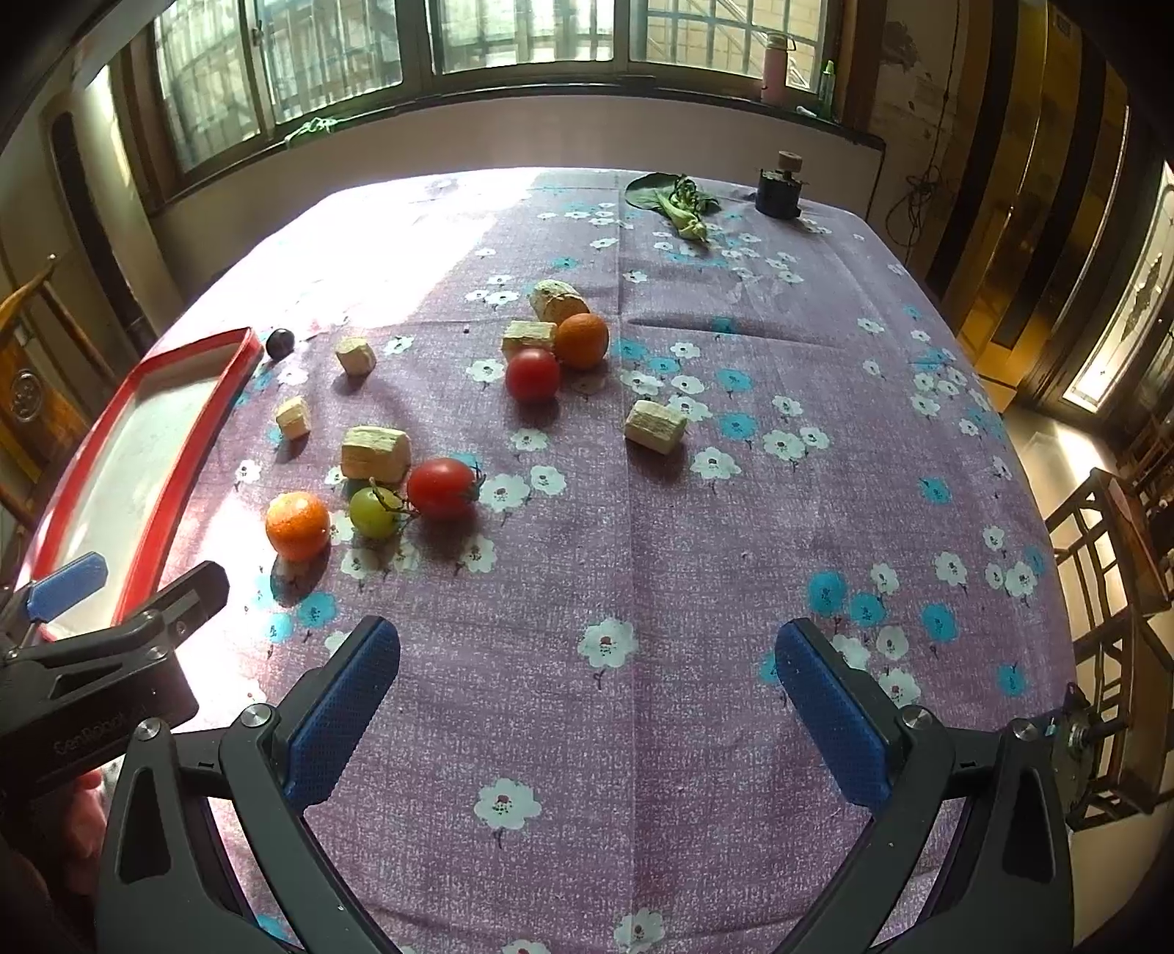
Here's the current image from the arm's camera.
Input: If the robot picked up the red tomato near (532, 372) and carried it over to the green tomato near (373, 518), would it move up or down in the image?
Output: down
Input: On the screen, which way vertically is the small orange near (580, 339) from the green tomato near (373, 518)? Up or down?
Output: up
Input: Picture the camera frozen in place: which way must the green tomato near (373, 518) move to reach the horizontal centre of the image?
Output: right
Input: The small orange near (580, 339) narrower than 50 mm? (Y/N)
Output: Y
